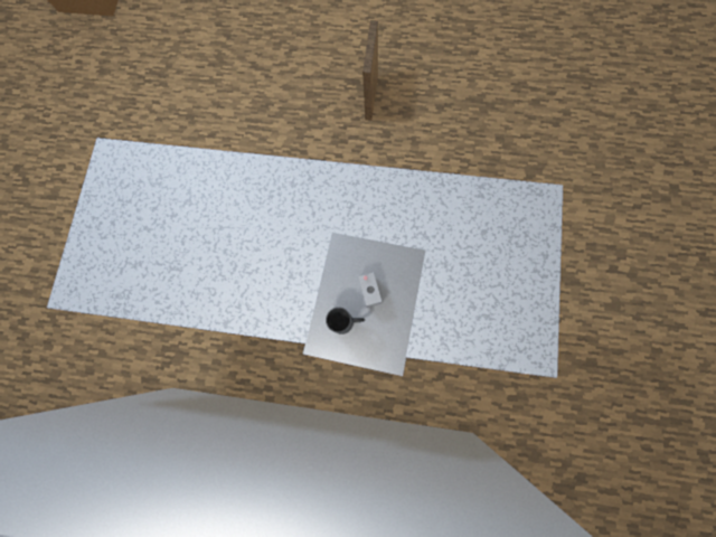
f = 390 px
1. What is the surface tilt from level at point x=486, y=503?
~90 degrees
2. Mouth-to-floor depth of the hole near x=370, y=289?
~1.1 in
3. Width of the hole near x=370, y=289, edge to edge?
~0.9 in
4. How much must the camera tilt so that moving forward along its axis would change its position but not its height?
~78 degrees
